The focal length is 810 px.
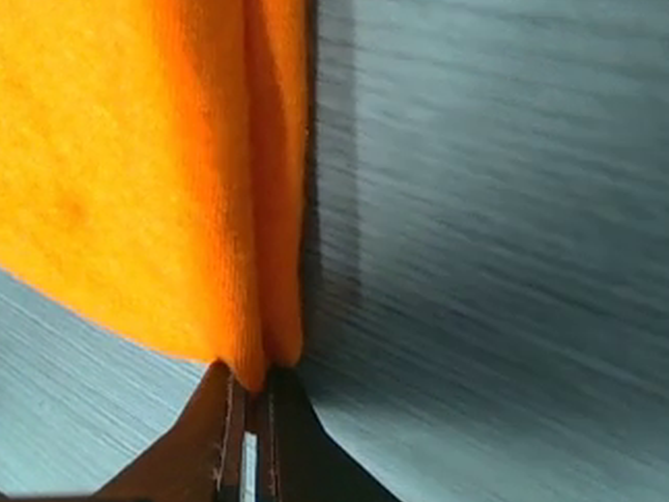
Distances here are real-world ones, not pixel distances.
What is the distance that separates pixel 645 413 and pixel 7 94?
0.372ft

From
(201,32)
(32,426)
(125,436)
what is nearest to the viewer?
(201,32)

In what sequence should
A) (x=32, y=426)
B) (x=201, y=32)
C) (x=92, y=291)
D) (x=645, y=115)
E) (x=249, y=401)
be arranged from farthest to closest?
(x=32, y=426) > (x=92, y=291) > (x=249, y=401) > (x=201, y=32) > (x=645, y=115)

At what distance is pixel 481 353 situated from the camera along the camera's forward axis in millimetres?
112

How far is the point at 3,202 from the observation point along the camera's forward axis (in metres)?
0.164

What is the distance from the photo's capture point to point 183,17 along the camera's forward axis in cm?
10.0

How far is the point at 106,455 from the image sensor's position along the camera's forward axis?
0.774 ft

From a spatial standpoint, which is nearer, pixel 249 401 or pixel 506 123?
pixel 506 123

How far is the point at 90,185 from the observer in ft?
0.449

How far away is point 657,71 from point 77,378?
0.181 meters

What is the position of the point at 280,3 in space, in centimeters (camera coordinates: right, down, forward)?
(-0.7, -3.0, 9.9)

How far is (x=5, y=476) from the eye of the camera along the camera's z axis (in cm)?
33.7

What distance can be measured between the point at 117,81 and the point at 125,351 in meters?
0.090

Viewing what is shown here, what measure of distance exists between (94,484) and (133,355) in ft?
0.311

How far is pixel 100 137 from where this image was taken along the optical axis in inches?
4.96

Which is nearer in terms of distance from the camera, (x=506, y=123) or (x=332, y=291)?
(x=506, y=123)

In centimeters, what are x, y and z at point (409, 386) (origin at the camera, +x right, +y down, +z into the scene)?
(1.1, 2.1, 12.6)

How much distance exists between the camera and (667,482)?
103mm

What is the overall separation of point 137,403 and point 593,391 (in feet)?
0.421

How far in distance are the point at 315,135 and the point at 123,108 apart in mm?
29

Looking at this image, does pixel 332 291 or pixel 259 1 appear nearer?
pixel 259 1

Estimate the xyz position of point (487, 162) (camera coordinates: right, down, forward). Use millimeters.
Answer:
(17, -10, 95)

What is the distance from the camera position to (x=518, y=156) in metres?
0.093
